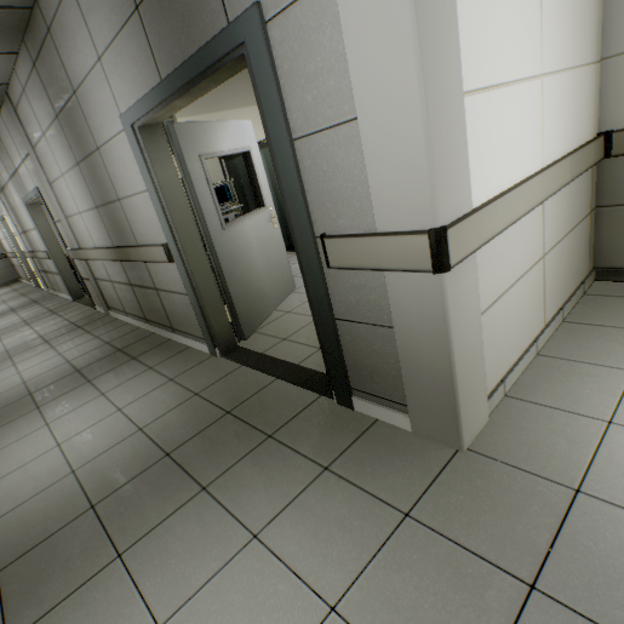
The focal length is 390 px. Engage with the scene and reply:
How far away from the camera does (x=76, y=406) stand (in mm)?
3459

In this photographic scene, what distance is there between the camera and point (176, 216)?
3.23 metres

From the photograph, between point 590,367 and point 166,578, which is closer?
point 166,578

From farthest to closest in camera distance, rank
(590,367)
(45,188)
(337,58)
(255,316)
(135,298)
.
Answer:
(45,188), (135,298), (255,316), (590,367), (337,58)

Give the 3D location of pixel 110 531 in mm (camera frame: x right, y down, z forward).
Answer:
(-1087, 1184, 1999)

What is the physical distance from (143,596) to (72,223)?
17.8 feet

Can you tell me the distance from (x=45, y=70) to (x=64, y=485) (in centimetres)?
392

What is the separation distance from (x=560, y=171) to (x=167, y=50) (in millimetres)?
2439

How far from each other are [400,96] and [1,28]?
4.18 m

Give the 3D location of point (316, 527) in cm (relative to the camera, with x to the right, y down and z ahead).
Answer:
(2, 100, 176)

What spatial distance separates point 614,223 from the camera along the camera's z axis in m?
3.14

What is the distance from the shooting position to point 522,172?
7.06 ft

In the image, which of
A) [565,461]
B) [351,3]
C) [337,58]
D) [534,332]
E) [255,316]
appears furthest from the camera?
[255,316]

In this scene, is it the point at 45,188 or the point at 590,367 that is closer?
the point at 590,367

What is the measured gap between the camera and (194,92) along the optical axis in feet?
7.88

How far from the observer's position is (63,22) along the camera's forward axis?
3077mm

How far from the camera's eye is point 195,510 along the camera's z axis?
201 cm

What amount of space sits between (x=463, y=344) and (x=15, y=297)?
13.0 metres

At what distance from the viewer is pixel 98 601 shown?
1.64 metres

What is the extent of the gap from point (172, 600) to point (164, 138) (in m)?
3.09

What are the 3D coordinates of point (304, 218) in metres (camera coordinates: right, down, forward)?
(-0.04, -0.49, 2.07)

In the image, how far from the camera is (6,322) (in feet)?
25.5

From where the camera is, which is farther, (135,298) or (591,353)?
(135,298)
